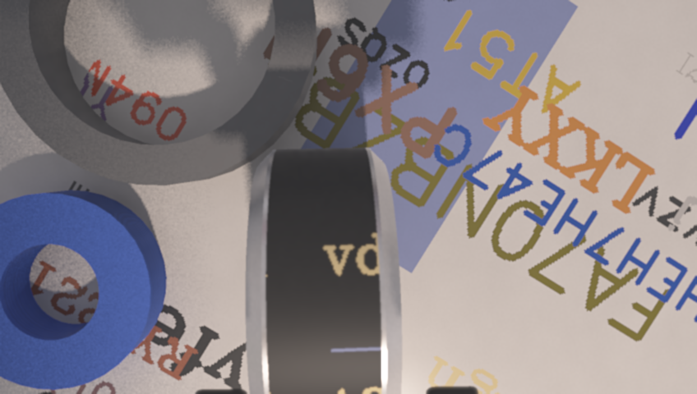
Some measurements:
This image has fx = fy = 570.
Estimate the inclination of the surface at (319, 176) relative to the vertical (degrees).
About 35 degrees.

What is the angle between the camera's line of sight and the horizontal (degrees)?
About 86 degrees.

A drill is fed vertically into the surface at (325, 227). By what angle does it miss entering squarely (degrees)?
About 32 degrees.

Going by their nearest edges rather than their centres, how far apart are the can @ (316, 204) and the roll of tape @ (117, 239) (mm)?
About 40mm.

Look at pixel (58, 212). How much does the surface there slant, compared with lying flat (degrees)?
About 0 degrees.

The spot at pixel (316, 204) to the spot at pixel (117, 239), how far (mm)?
About 87mm.

